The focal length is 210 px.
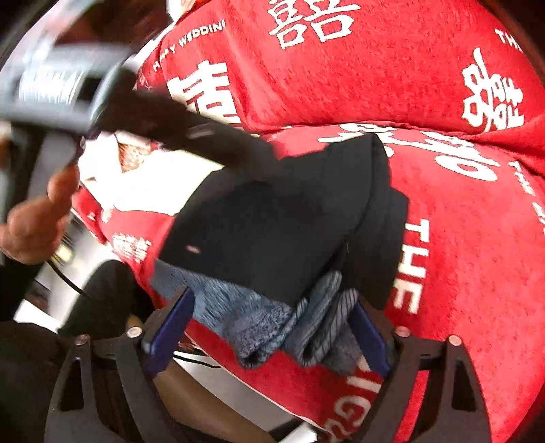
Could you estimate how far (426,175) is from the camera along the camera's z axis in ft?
0.720

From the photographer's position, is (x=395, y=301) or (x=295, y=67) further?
(x=295, y=67)

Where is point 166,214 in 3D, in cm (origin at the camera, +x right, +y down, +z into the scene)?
(-24.2, -4.1, 46.0)

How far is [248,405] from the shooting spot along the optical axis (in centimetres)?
49.7

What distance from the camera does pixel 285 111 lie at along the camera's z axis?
502 millimetres

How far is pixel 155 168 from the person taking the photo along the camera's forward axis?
2.322 feet

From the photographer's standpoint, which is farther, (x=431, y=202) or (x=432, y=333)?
(x=431, y=202)

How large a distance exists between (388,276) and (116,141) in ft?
3.071

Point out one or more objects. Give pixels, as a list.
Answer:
- pale floor (238, 395)
- grey waistband (259, 317)
- pants (279, 222)

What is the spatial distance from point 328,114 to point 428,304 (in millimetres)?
469

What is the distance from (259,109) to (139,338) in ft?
2.053

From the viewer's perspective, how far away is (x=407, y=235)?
17.6cm

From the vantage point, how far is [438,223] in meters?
0.168

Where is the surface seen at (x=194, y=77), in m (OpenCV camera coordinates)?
(-0.260, -0.549, 0.568)

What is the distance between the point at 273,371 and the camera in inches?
6.84

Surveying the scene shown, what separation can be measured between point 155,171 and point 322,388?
80.4 centimetres

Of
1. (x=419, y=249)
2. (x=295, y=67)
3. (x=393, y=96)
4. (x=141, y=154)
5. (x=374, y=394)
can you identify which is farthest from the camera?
(x=141, y=154)

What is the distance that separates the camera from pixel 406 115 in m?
0.328
